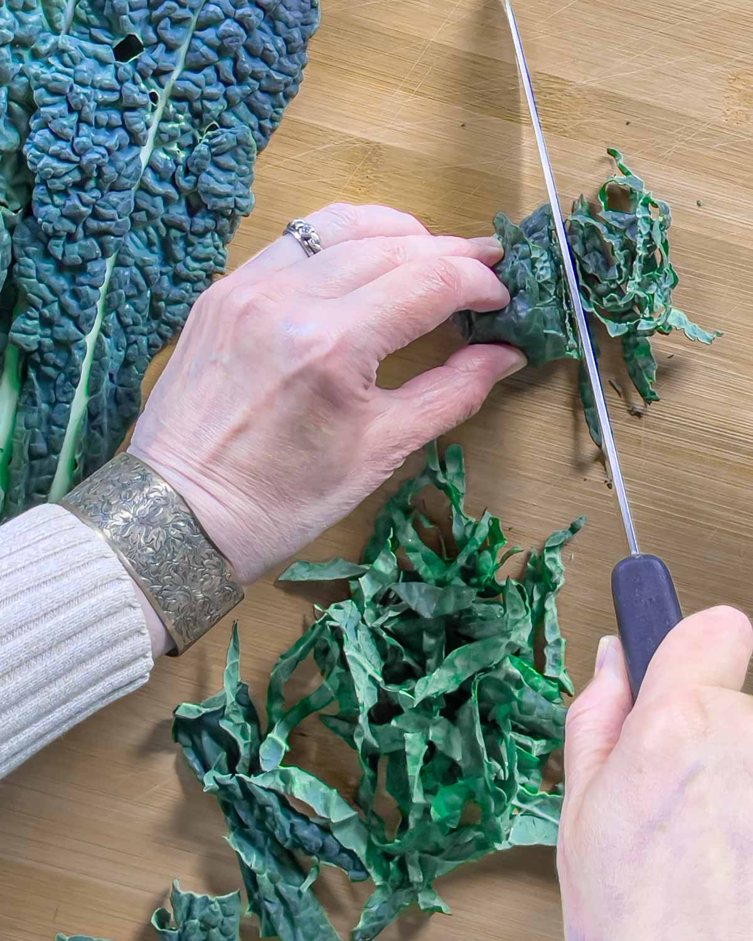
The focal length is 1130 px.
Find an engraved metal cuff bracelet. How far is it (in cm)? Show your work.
Position in the image: (158, 546)
Edges: (100, 468), (216, 621)
Span in pixels = sqrt((216 - 100)^2 + (621 - 468)^2) = 192 px
True span ≈ 7.0 cm
Distance from the camera = focal length * true span / span in pixels = 1130 * 7.0 / 192 = 41.2 cm
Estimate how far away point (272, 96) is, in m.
0.44
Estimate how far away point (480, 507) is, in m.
0.49
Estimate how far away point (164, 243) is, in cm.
45.0
